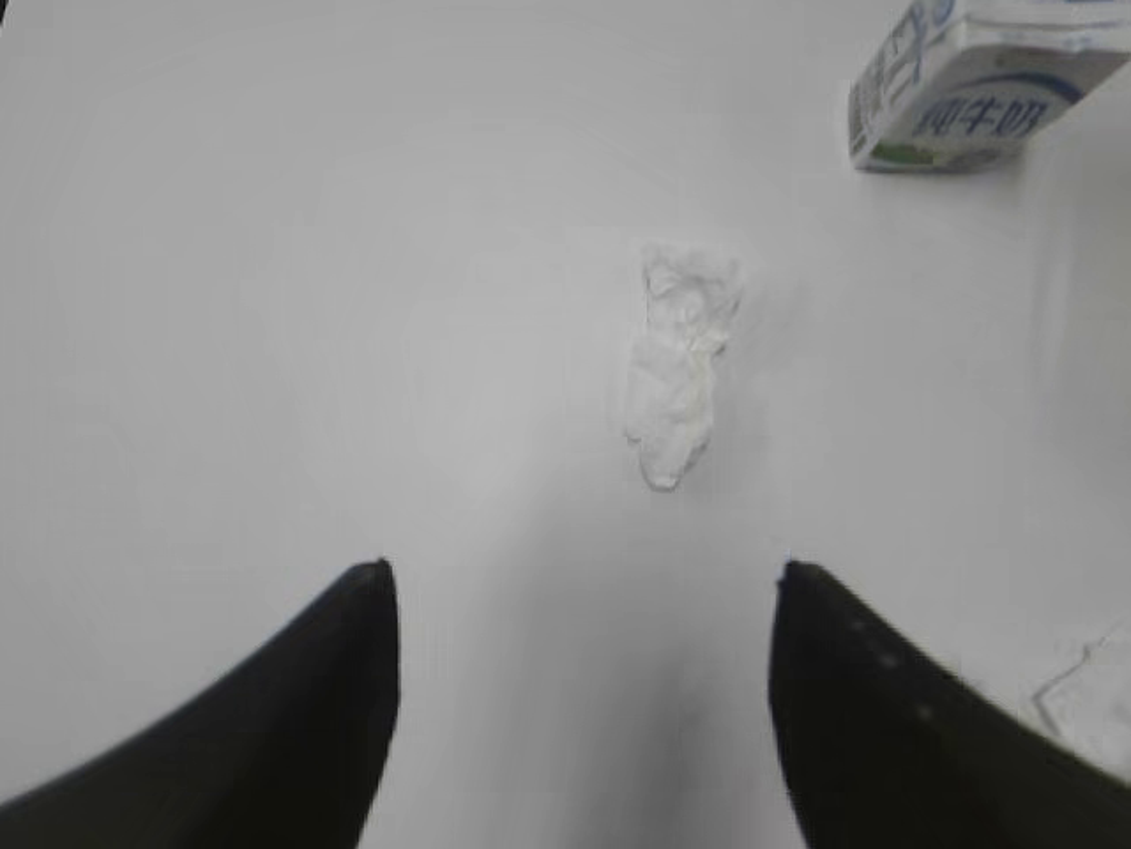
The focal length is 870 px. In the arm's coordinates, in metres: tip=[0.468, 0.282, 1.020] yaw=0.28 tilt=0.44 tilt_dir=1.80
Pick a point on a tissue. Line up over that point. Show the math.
Tissue: at (677, 363)
Going straight down, the gripper lands at: (557, 511)
Error right in the image ~ 0.048 m
Error up in the image ~ 0.061 m
Image right, in the arm's axes = (cos(yaw), sin(yaw)) = (cos(0.28), sin(0.28)) = (0.961, 0.276)
Image up, in the arm's axes = (-sin(yaw), cos(yaw)) = (-0.276, 0.961)
Move = error right * image right + error up * image up = 0.048 * (0.961, 0.276) + 0.061 * (-0.276, 0.961) = (0.029, 0.072) m
New position = tip + move = (0.468, 0.282) + (0.029, 0.072) = (0.497, 0.354) m
Distance to move = sqrt(0.029**2 + 0.072**2) = 0.078 m
Lined up before the move (within 0.02 m)? 0.078 >= 0.02, so no
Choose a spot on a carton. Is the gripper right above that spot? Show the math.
Carton: at (971, 87)
Going straight down, the gripper lands at: (557, 511)
Error right in the image ~ 0.145 m
Error up in the image ~ 0.156 m
Image right, in the arm's axes = (cos(yaw), sin(yaw)) = (cos(0.28), sin(0.28)) = (0.961, 0.276)
Image up, in the arm's axes = (-sin(yaw), cos(yaw)) = (-0.276, 0.961)
Move = error right * image right + error up * image up = 0.145 * (0.961, 0.276) + 0.156 * (-0.276, 0.961) = (0.096, 0.190) m
New position = tip + move = (0.468, 0.282) + (0.096, 0.190) = (0.564, 0.472) m
Distance to move = sqrt(0.096**2 + 0.190**2) = 0.213 m
Lined up (within 0.02 m)? 0.213 >= 0.02, so no
